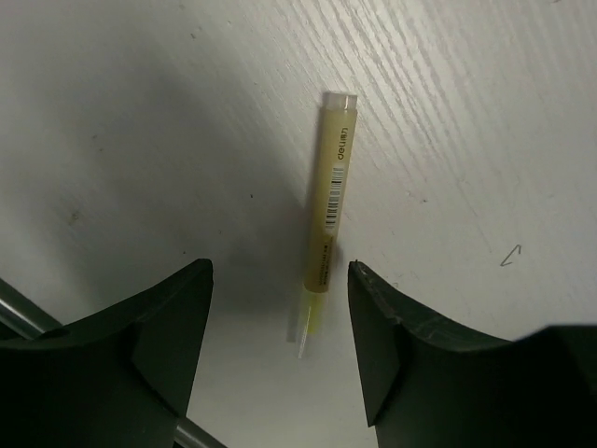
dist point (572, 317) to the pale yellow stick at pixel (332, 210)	14.8 centimetres
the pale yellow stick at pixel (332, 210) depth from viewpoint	14.1 centimetres
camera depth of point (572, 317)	18.8 centimetres
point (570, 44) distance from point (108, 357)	17.4 centimetres
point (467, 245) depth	16.4 centimetres
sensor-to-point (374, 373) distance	10.0 centimetres
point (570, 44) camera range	13.2 centimetres
